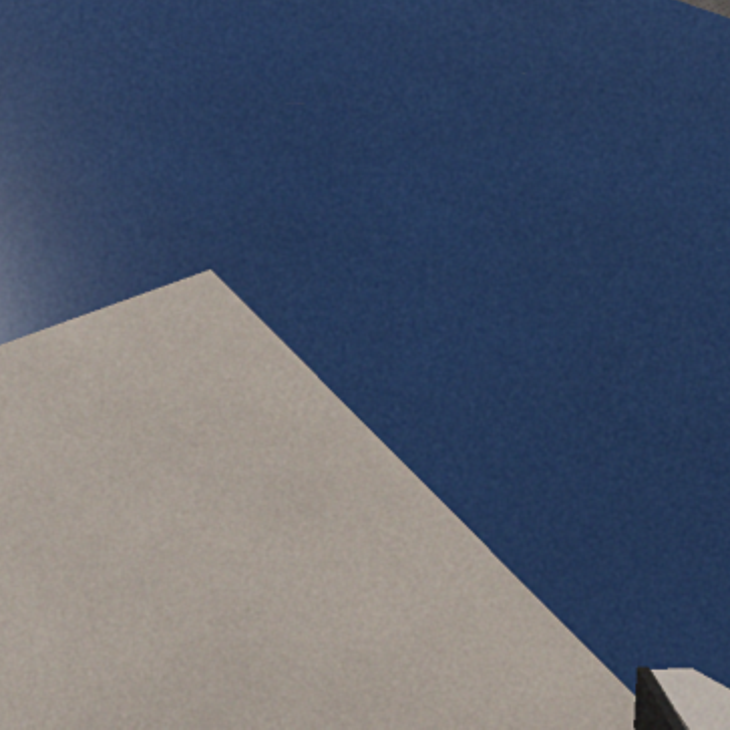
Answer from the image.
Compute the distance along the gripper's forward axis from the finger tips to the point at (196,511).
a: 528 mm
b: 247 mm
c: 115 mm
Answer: c
